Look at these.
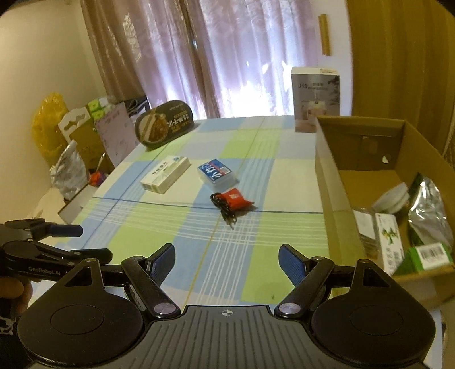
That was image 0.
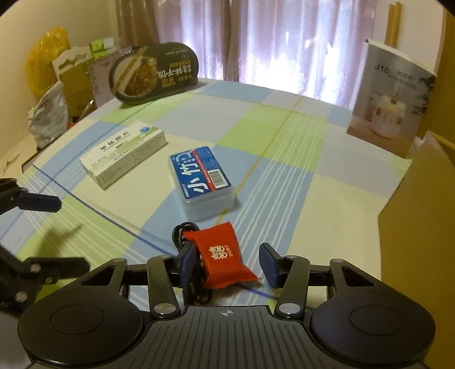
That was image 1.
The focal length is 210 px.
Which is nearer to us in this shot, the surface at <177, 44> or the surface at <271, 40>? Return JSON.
{"answer": "surface at <177, 44>"}
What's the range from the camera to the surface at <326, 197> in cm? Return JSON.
{"answer_cm": 24.0}
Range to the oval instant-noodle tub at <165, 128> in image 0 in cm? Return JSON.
{"answer_cm": 67.4}
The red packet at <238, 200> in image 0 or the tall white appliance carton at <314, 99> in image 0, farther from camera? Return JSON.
{"answer": "tall white appliance carton"}
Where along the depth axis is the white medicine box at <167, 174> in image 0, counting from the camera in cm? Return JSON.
{"answer_cm": 50.1}
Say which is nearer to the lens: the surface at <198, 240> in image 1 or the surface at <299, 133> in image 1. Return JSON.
{"answer": "surface at <198, 240> in image 1"}
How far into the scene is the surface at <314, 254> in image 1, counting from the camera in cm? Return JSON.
{"answer_cm": 19.1}
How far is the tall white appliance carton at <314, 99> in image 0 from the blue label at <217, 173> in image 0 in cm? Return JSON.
{"answer_cm": 34.0}
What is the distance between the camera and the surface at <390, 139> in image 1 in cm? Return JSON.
{"answer_cm": 29.4}
